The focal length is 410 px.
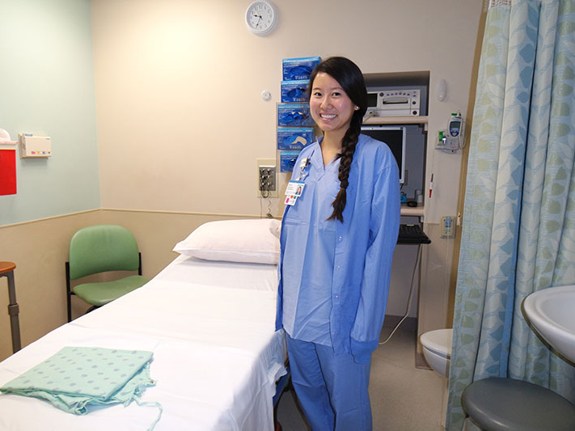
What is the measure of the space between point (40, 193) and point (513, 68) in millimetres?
2926

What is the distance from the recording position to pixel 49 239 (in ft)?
9.71

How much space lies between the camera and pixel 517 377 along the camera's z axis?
1569 mm

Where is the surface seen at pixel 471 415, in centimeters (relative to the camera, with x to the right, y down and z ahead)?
(63, 68, 140)

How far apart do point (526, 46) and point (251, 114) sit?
1974 millimetres

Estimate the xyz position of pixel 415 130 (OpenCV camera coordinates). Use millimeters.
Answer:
(1017, -676, 3267)

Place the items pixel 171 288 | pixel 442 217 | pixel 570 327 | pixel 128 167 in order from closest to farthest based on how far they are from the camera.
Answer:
pixel 570 327 < pixel 171 288 < pixel 442 217 < pixel 128 167

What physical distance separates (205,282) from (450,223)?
5.45 ft

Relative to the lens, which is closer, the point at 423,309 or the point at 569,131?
the point at 569,131

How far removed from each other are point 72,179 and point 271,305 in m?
2.06

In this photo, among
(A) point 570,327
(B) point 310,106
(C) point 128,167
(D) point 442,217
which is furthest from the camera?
(C) point 128,167

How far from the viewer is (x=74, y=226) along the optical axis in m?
3.19

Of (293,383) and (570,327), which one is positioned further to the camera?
(293,383)

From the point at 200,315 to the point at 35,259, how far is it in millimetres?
1654

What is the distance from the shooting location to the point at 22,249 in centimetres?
275

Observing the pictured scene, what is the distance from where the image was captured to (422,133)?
128 inches

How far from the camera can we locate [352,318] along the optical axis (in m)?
1.49

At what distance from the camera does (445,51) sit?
8.89 ft

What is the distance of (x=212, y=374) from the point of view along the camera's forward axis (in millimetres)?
1420

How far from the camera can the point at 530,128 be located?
59.2 inches

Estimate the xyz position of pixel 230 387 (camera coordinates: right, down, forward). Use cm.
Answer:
(-19, 57, 135)

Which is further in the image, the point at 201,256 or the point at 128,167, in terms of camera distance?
the point at 128,167

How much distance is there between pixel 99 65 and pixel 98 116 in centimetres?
41
